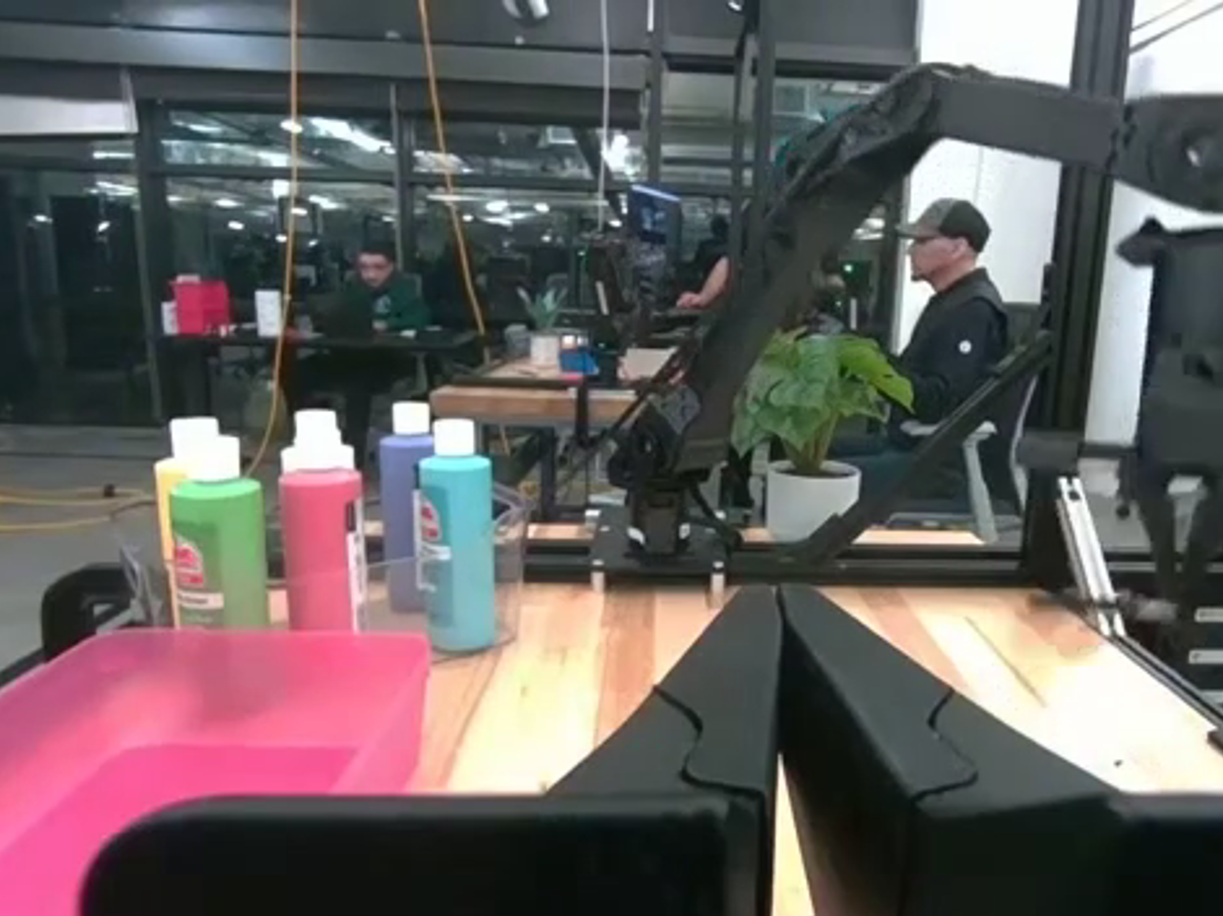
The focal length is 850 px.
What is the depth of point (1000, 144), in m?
0.502
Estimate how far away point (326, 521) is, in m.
0.541
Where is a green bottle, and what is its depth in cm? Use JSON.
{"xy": [219, 568], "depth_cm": 50.3}
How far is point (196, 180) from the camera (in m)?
4.135
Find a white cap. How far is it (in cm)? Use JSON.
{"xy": [456, 430], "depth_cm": 61.6}
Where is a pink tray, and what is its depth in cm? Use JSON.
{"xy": [167, 716], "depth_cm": 49.5}
